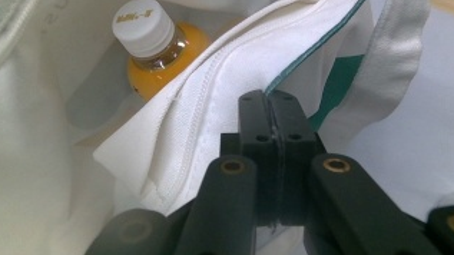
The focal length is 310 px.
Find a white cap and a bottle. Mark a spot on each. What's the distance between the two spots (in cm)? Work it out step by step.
White cap: at (143, 26), depth: about 16.2 cm
Bottle: at (162, 43), depth: about 17.1 cm
Difference in the image plane: about 1.0 cm
Depth difference = 17.1 - 16.2 = 0.9 cm
Distance = sqrt(difference in the image plane^2 + depth difference^2) = sqrt(1.0^2 + 0.9^2) = 1.3 cm
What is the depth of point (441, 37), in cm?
29.9
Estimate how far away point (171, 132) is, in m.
0.112
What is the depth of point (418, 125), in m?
0.267
